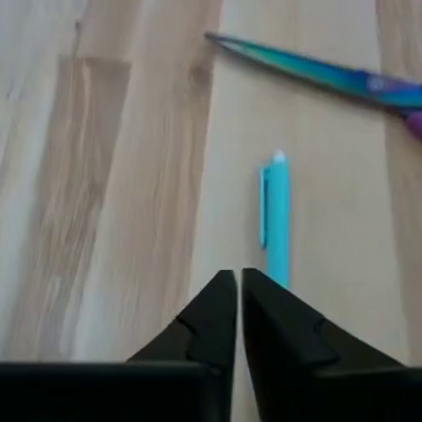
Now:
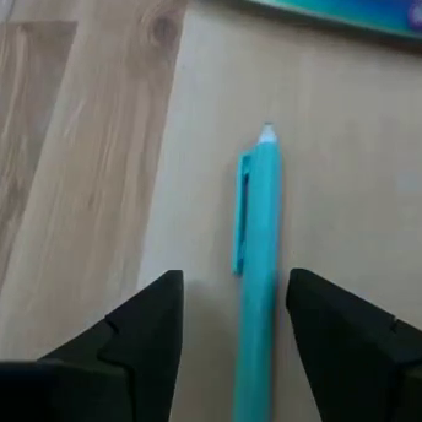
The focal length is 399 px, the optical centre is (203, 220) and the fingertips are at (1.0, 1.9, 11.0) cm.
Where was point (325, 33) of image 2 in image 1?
[313, 89]
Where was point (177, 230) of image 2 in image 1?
[219, 219]
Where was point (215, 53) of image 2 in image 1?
[238, 97]
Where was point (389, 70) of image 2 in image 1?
[354, 117]
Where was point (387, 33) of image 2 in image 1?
[353, 94]
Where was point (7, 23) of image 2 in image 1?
[74, 57]
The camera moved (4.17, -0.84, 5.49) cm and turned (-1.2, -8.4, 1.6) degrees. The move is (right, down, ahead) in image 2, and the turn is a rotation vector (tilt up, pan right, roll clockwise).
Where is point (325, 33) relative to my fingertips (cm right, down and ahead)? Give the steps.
Match in image 1: (313, 89)
Lens distortion: small
Corrected for the turn = (313, 89) rotated by (1.2, 8.4, -1.6) degrees = (376, 68)
Parallax in x = 376 − 325 = 51 px
Pixels from centre = 376 − 203 = 173 px
Depth = (focal length × move right − pixels from centre × move ahead) ÷ parallax = (399 × 4.17 − 173 × 5.49) ÷ 51 = (1663.83 − 949.77) ÷ 51 = 714.06 ÷ 51 = 14.0 cm
Right of the camera = (x − centre x) × depth ÷ focal length = (325 − 203) × 14.0 ÷ 399 = 4.3 cm
Down from the camera = (y − centre y) × depth ÷ focal length = (33 − 220) × 14.0 ÷ 399 = -6.6 cm
Offset = (right, down, depth) − fingertips = (4.3, -6.6, 14.0) − (1.0, 1.9, 11.0) = (3.3, -8.5, 3.0) cm
Would the fingertips close on that exact spot? no
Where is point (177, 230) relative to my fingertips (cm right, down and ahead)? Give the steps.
Match in image 1: (219, 219)
Lens distortion: small
Corrected for the turn = (219, 219) rotated by (1.2, 8.4, -1.6) degrees = (278, 209)
Parallax in x = 278 − 177 = 101 px
Pixels from centre = 278 − 203 = 75 px
Depth = (focal length × move right − pixels from centre × move ahead) ÷ parallax = (399 × 4.17 − 75 × 5.49) ÷ 101 = (1663.83 − 411.75) ÷ 101 = 1252.08 ÷ 101 = 12.4 cm
Right of the camera = (x − centre x) × depth ÷ focal length = (177 − 203) × 12.4 ÷ 399 = -0.8 cm
Down from the camera = (y − centre y) × depth ÷ focal length = (230 − 220) × 12.4 ÷ 399 = 0.3 cm
Offset = (right, down, depth) − fingertips = (-0.8, 0.3, 12.4) − (1.0, 1.9, 11.0) = (-1.8, -1.6, 1.4) cm
Would the fingertips close on that exact spot? no
